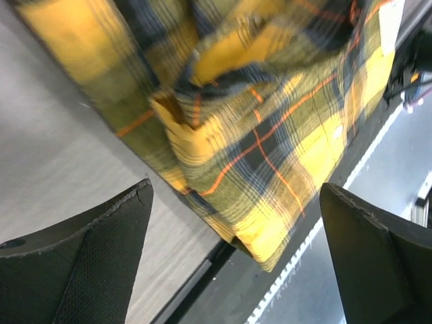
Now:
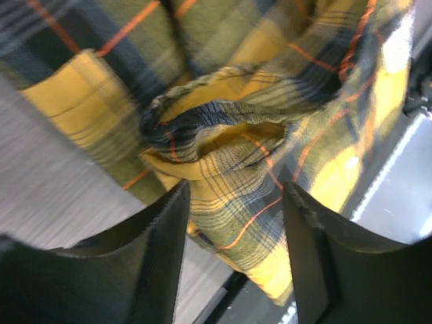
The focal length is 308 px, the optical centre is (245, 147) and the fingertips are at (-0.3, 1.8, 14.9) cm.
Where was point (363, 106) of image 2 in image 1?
[347, 72]
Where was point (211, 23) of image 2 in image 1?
out of view
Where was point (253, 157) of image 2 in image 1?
[249, 108]
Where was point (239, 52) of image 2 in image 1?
[239, 5]
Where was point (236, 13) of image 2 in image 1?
out of view
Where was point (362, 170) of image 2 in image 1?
[346, 143]
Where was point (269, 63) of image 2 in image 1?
[277, 16]
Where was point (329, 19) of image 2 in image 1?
out of view
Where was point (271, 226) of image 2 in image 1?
[255, 179]
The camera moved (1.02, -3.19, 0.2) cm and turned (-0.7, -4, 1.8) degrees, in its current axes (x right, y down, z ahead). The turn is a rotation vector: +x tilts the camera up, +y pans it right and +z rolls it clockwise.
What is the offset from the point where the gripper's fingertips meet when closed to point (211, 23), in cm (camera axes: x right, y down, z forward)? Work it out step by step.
Match in image 1: out of view, so can't triangulate
Depth ≈ 16.6 cm
Right of the camera = (x - centre x) × depth / focal length = (211 - 245) × 16.6 / 308 = -1.8 cm
Down from the camera = (y - centre y) × depth / focal length = (23 - 147) × 16.6 / 308 = -6.7 cm
From the fingertips = (right, down, depth) - fingertips = (-1.8, -6.7, 16.6) - (-0.3, 1.8, 14.9) = (-1.5, -8.5, 1.7) cm
Would closing now pinch that exact spot? no
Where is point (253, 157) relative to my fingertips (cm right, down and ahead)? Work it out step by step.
Match in image 1: (249, 108)
Lens distortion: small
With the camera's turn undone = (249, 108) rotated by (0.7, 4, -1.8) degrees = (269, 104)
Disparity in y = 104 - 157 = -53 px
Pixels from centre = 104 - 147 = -43 px
Depth = (focal length × move down - pixels from centre × move ahead) / disparity = (308 × (-3.19) - (-43) × 0.2) / (-53) = (-982.52 - (-8.6)) / (-53) = -973.92 / (-53) = 18.4 cm
Right of the camera = (x - centre x) × depth / focal length = (253 - 245) × 18.4 / 308 = 0.5 cm
Down from the camera = (y - centre y) × depth / focal length = (157 - 147) × 18.4 / 308 = 0.6 cm
From the fingertips = (right, down, depth) - fingertips = (0.5, 0.6, 18.4) - (-0.3, 1.8, 14.9) = (0.8, -1.2, 3.5) cm
Would closing now pinch that exact spot? no
